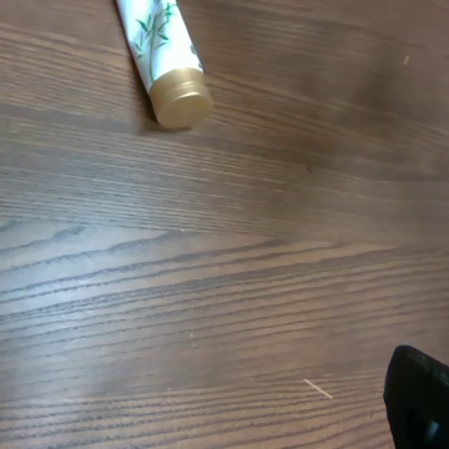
What lateral offset separates the Pantene tube from the gripper's fingertips, in centimetres?
0.7cm left

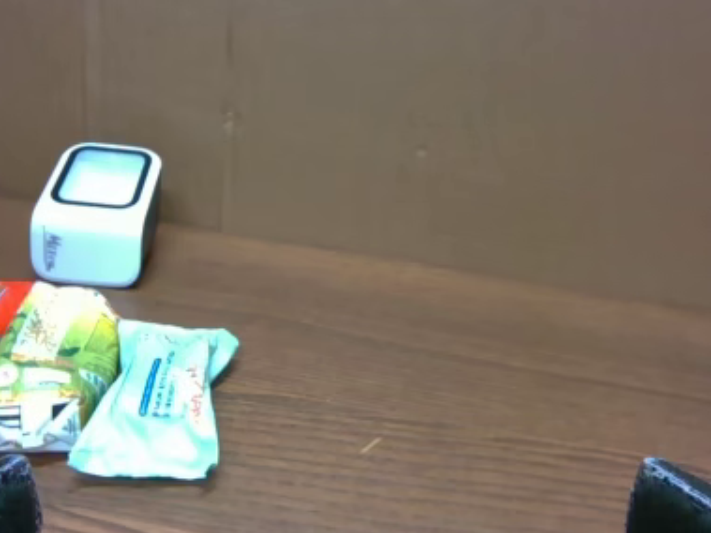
What lateral offset separates the teal packet from the gripper's fingertips, in centimetres?
9.8cm left

